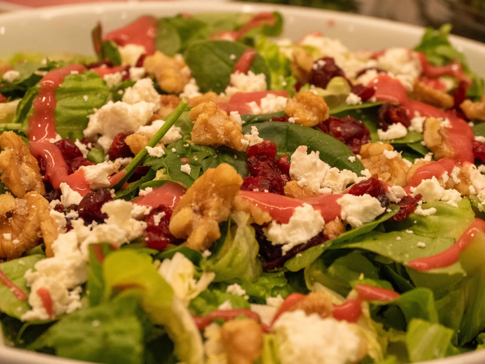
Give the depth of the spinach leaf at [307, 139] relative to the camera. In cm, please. roughly 22.5 cm
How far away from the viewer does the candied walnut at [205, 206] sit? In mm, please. roughly 190 mm
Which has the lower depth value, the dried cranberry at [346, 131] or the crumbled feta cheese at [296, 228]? the crumbled feta cheese
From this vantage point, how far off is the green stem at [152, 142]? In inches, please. roughly 8.4 in
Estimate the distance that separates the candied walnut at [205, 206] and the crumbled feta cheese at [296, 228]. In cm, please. roughly 2.8 cm
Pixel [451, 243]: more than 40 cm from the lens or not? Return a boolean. false
